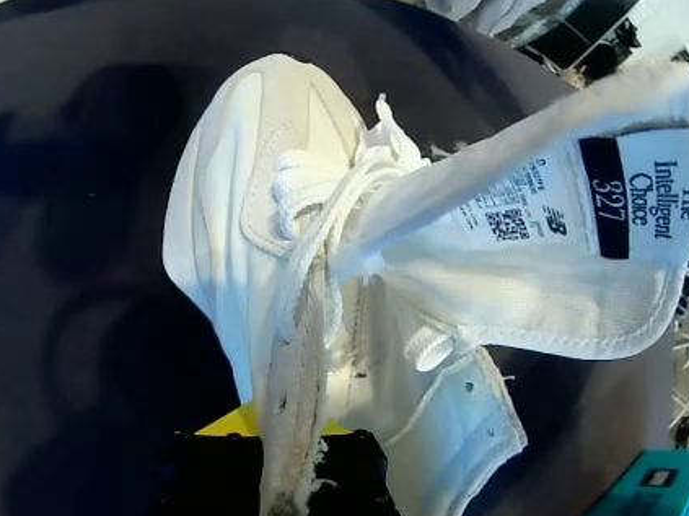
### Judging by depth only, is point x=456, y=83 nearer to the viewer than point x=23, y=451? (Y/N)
N

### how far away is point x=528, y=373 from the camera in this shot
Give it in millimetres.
246 mm

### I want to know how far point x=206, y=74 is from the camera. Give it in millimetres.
218 mm

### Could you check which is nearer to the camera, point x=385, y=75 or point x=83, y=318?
point x=83, y=318

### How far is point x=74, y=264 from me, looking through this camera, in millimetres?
150 mm

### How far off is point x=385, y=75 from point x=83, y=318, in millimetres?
303 mm

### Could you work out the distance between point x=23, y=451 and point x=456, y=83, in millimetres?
475 mm

